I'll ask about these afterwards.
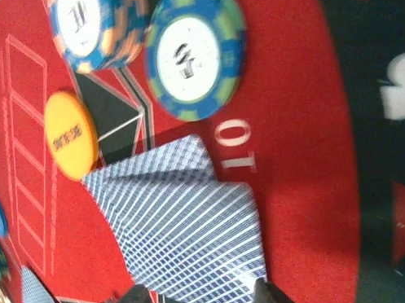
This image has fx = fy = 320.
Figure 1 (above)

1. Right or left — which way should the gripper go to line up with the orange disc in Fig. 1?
Left
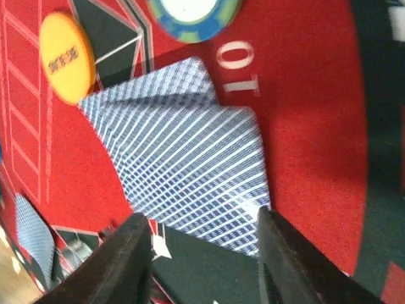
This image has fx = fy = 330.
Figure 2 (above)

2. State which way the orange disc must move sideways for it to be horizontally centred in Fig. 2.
Right
